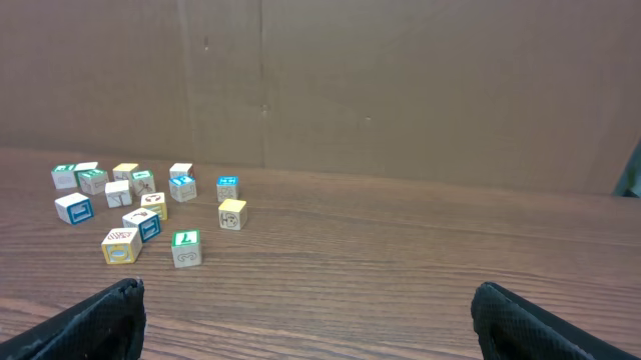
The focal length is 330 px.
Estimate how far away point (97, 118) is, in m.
0.652
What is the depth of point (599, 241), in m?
0.463
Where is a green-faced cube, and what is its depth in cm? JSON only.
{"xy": [185, 243], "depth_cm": 36.8}
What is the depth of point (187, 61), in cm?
58.0
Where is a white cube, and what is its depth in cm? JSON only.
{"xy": [116, 189], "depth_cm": 47.8}
